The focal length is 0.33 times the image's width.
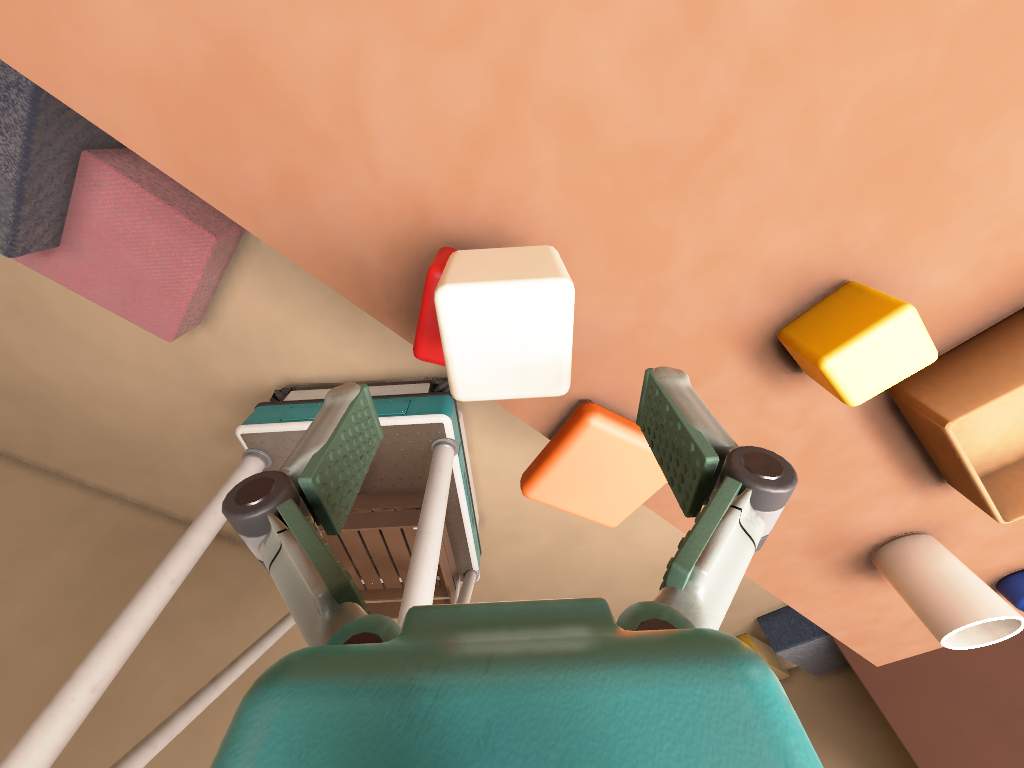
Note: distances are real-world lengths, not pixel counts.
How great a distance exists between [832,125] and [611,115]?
122 millimetres

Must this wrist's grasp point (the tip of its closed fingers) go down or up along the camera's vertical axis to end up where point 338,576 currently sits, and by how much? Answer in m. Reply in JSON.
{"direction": "down", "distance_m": 0.031}

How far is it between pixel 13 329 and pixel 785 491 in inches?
69.91

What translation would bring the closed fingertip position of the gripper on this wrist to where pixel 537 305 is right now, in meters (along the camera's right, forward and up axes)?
(0.011, 0.004, 0.036)

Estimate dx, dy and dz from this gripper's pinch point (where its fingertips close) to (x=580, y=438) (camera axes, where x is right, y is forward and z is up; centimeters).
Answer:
(5.5, 15.4, -3.6)

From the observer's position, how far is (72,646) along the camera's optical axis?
1.152 meters

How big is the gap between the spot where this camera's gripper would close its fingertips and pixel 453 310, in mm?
40

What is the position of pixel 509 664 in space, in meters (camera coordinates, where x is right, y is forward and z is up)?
(0.000, 0.047, -0.036)

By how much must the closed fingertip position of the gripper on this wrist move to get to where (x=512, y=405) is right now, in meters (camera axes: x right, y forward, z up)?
(0.002, 0.168, -0.011)

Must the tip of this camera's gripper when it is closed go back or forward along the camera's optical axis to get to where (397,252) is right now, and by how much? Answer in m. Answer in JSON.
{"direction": "forward", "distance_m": 0.098}

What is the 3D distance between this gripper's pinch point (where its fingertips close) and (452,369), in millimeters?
33

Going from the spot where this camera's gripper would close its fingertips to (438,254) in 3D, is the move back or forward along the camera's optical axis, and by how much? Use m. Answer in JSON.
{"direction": "forward", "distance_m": 0.078}

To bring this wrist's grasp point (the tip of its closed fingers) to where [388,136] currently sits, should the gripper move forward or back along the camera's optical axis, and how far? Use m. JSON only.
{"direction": "forward", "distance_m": 0.064}

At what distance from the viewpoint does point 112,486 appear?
1.416 metres

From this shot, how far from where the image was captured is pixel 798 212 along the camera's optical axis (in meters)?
0.227

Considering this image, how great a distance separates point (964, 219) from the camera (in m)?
0.232

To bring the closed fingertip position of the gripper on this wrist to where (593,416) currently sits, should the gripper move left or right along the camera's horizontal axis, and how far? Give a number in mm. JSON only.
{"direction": "right", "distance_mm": 64}

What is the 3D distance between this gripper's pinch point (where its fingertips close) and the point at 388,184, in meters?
0.160

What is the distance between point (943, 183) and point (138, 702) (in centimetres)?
205.9

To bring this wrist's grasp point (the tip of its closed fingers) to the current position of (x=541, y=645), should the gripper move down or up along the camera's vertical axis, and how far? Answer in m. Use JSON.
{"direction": "down", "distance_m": 0.029}
